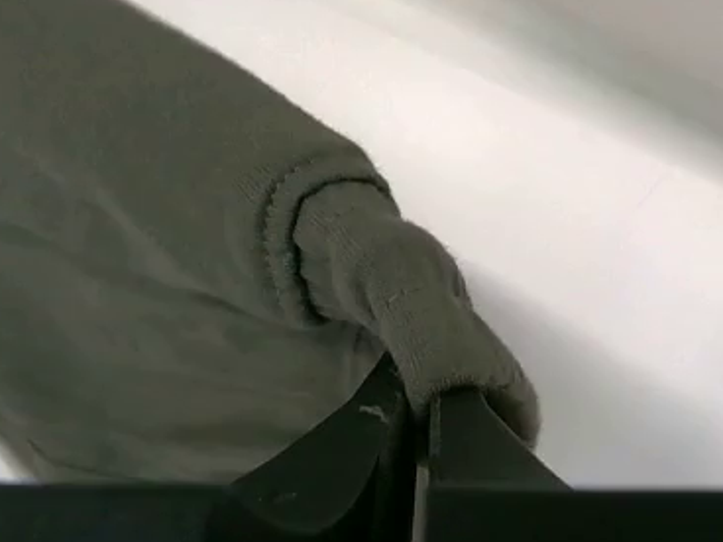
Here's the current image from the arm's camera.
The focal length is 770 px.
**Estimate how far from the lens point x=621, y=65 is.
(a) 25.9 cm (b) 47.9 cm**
b

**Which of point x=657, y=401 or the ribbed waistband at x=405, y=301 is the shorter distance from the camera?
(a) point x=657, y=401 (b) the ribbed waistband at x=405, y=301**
b

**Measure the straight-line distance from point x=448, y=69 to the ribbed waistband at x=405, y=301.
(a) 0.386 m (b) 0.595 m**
a

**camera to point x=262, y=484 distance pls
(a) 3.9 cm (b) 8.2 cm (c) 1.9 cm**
b

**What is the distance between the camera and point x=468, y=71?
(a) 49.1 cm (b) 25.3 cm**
a

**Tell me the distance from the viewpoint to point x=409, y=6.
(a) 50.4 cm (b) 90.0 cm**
a

